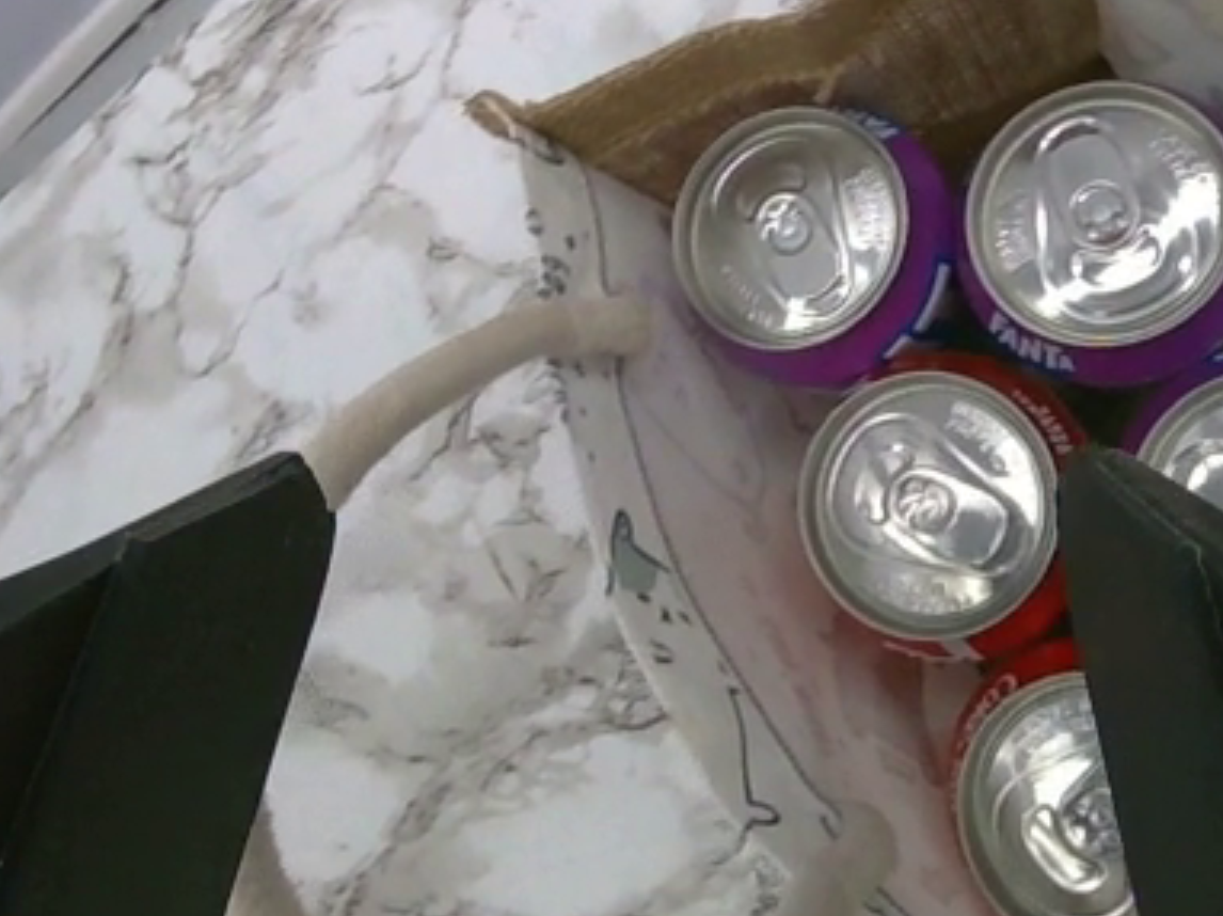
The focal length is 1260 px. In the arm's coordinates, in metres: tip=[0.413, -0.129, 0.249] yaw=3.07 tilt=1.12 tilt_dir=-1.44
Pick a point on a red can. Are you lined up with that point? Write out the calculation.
Red can: at (926, 488)
Going straight down, the gripper lands at: (920, 518)
Error right in the picture ≈ 0.002 m
Error up in the picture ≈ 0.006 m
Picture right, in the arm's axes = (cos(yaw), sin(yaw)) = (cos(3.07), sin(3.07)) = (-0.997, 0.072)
Picture up, in the arm's axes = (-sin(yaw), cos(yaw)) = (-0.072, -0.997)
Move = error right · picture right + error up · picture up = 0.002 · (-0.997, 0.072) + 0.006 · (-0.072, -0.997) = (-0.002, -0.006) m
Target = tip + move = (0.413, -0.129) + (-0.002, -0.006) = (0.411, -0.135) m
Distance to move = √((-0.002)² + (-0.006)²) = 0.006 m
Lined up (within 0.02 m)? 0.006 < 0.02, so yes
